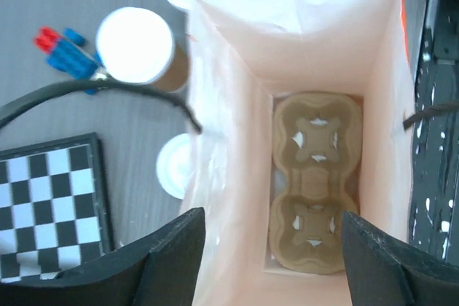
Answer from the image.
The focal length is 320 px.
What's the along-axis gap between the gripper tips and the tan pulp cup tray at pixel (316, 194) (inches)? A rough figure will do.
6

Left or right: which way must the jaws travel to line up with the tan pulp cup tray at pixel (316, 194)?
right

